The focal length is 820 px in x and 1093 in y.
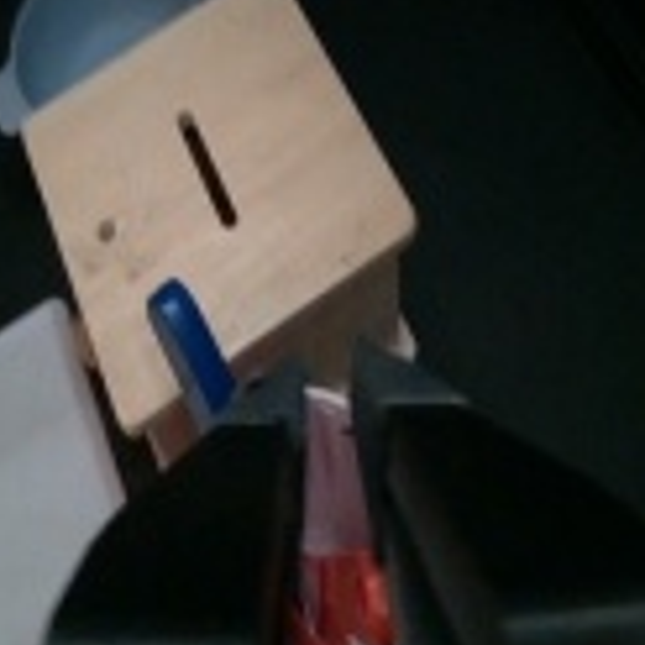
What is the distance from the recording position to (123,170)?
14.48 inches

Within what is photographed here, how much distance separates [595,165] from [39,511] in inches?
13.67

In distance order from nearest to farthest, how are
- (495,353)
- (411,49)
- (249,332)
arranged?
(249,332) → (495,353) → (411,49)

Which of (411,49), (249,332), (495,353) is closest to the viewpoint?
(249,332)

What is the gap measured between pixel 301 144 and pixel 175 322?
4.04 inches

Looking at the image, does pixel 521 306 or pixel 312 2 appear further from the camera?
pixel 312 2

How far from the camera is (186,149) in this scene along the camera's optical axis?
0.37 meters

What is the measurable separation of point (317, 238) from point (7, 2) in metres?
0.33

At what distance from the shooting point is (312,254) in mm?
347

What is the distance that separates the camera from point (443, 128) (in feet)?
1.64

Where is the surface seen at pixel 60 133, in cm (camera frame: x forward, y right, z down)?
(37.7, -12.3, -6.6)

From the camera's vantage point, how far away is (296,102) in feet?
1.22

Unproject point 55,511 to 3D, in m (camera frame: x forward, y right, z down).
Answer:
(0.440, -0.145, 0.076)

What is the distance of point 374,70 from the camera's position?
51.6cm

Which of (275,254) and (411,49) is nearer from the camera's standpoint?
(275,254)

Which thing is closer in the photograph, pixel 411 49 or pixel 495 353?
pixel 495 353

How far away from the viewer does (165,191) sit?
1.188 feet

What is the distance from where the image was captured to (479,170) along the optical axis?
1.598 ft

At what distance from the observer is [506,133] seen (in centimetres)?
49.3

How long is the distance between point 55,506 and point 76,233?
136 mm

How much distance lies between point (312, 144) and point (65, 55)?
208mm

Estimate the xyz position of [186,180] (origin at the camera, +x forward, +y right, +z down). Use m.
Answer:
(0.363, -0.061, -0.048)

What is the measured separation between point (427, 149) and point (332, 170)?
0.15m
